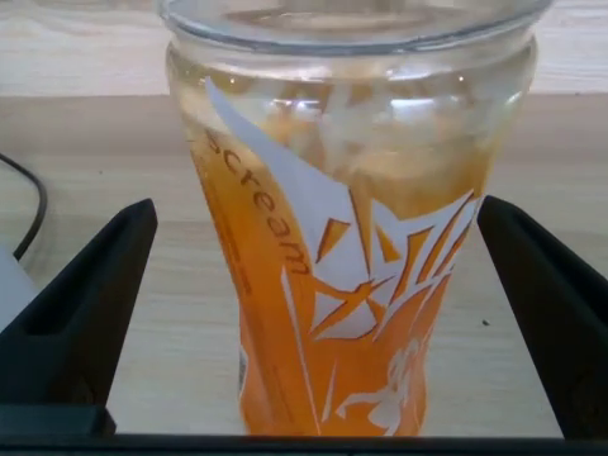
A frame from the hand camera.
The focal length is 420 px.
- how far is the point at (435,404) from the point at (580,167) in real life
(Unit: cm) Roughly is fine.
- ~23 centimeters
- At what distance from the camera does the point at (502,405) appear? (Unit: cm) Roughly is fine.
- Depth: 18 centimeters.
- Please give distance of the point at (604,65) from the point at (46,86). (Unit: cm) Roughly is fine.
- Around 57 centimeters.
- What's the distance from my viewpoint to the point at (435,404)? (Unit: cm) Roughly is fine.
- 18 centimeters from the camera.
